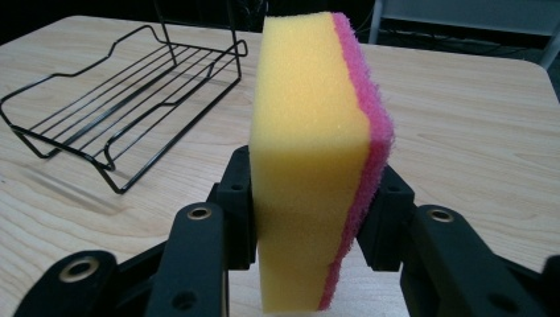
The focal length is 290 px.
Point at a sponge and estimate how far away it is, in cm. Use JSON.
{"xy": [321, 128], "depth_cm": 6.0}
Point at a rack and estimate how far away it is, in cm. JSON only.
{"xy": [177, 77], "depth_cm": 37.4}
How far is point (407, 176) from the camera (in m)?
0.23
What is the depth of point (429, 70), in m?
0.34
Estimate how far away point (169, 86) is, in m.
0.36
